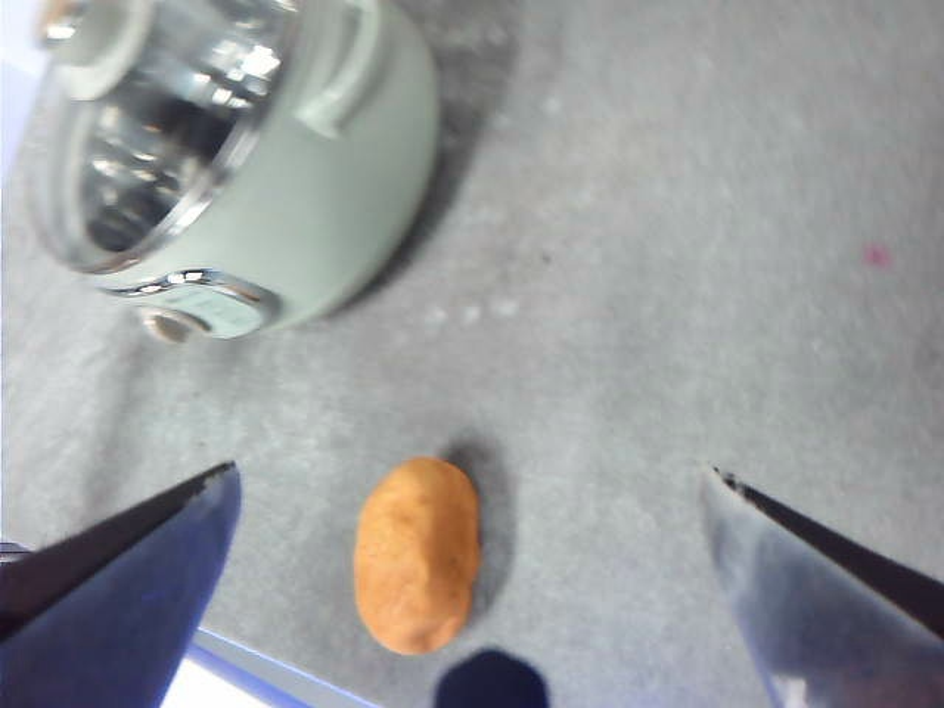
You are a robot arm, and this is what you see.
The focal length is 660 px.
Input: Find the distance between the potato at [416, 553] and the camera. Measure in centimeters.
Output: 31.5 cm
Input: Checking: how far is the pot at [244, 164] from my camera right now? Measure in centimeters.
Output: 32.7 cm
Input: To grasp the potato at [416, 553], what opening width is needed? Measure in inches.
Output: 2.5 in
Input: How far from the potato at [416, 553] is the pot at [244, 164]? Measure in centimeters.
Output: 20.6 cm
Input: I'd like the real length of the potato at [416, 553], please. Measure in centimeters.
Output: 9.3 cm
